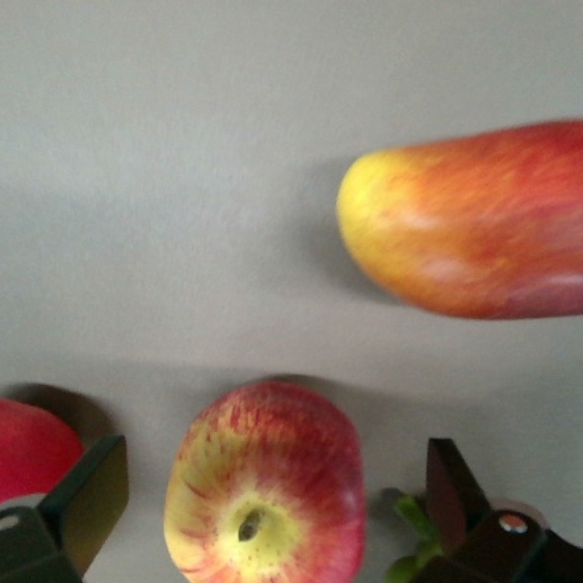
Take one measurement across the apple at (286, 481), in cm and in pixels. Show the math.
Real size ≈ 6.1 cm
Endpoints: (170, 481), (363, 481)
Apparent size = 363 - 170 = 193 px
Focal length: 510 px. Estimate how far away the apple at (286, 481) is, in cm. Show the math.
Distance = focal length · real size / apparent size = 510 · 6.1 / 193 = 16.1 cm
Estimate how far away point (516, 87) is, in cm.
19.7
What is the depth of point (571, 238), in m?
0.145
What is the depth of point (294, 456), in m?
0.157
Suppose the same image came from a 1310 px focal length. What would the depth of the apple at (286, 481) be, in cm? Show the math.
Distance = focal length · real size / apparent size = 1310 · 6.1 / 193 = 41.4 cm
